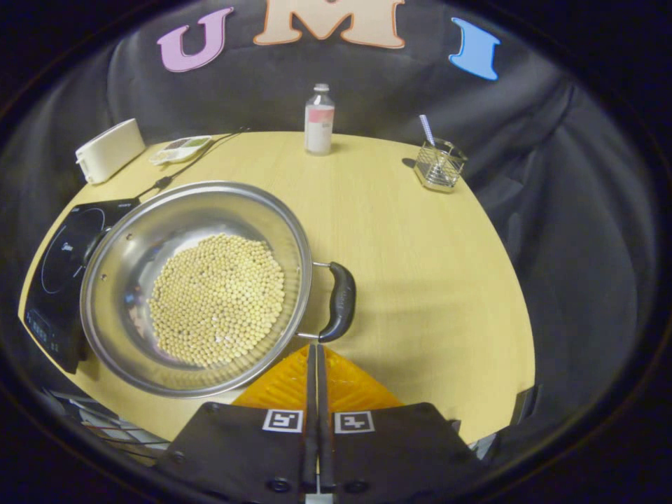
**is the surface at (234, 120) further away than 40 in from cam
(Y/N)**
N

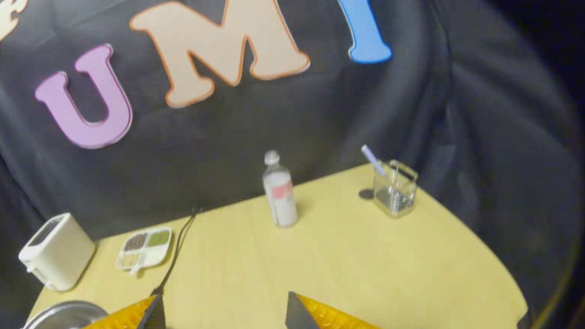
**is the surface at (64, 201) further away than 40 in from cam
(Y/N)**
N

